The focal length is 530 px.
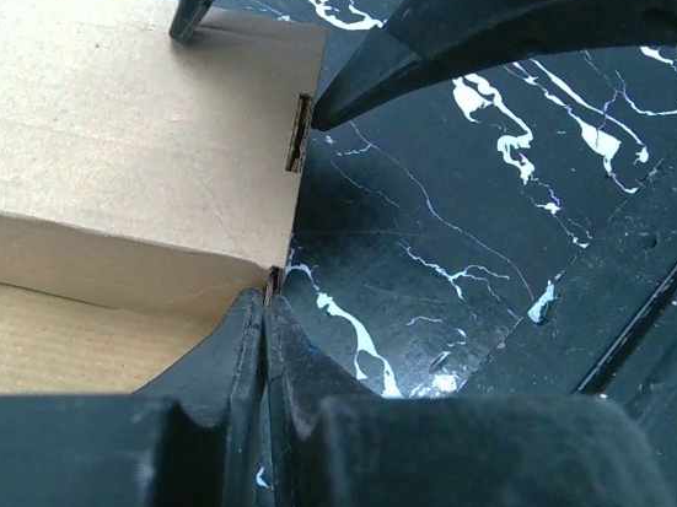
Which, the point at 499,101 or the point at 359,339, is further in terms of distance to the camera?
the point at 499,101

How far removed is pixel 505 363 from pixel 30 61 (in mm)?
195

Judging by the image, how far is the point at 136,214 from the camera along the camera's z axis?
139 millimetres

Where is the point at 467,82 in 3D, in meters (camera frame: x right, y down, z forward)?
(0.058, -0.078, 0.249)

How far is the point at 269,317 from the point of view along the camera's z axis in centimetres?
12.4

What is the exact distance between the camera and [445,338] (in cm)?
20.3

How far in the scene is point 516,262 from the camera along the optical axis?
0.726 ft

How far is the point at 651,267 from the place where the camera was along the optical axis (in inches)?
9.49

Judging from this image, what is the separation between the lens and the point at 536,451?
34mm

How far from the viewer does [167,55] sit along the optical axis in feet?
0.528

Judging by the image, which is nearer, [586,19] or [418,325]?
[586,19]

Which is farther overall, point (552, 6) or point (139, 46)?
point (139, 46)

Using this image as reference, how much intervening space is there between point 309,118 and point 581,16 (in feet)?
0.251

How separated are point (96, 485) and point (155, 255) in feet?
0.390

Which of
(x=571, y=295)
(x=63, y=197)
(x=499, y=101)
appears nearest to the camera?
(x=63, y=197)

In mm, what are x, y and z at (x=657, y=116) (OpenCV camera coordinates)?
(148, -65, 265)

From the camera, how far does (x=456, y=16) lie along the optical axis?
0.141 metres

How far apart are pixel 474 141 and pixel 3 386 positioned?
0.204 metres

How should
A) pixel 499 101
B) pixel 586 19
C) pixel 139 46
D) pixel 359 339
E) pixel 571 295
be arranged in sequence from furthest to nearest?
pixel 499 101 → pixel 571 295 → pixel 359 339 → pixel 139 46 → pixel 586 19

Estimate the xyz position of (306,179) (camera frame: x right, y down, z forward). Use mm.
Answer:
(-14, -30, 215)

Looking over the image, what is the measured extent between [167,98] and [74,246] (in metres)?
0.052

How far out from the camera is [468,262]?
0.217 metres

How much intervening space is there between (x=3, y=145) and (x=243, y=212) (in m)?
0.071
